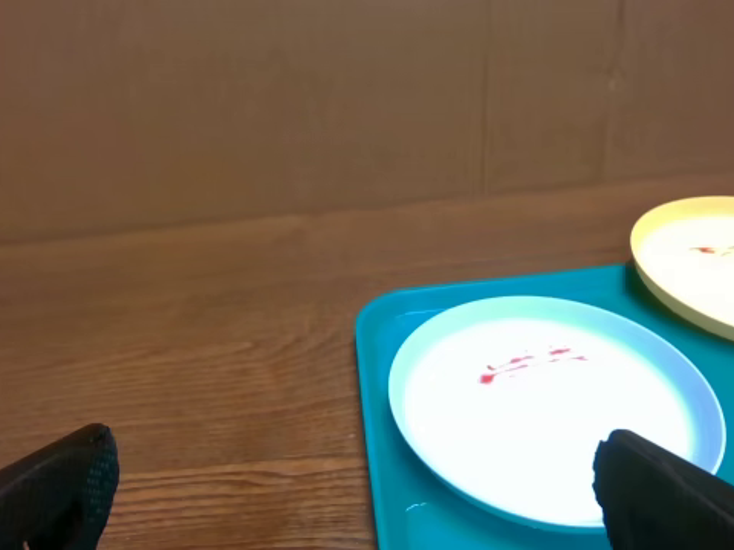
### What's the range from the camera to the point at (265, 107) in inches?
22

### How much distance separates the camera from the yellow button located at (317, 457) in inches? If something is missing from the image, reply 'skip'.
skip

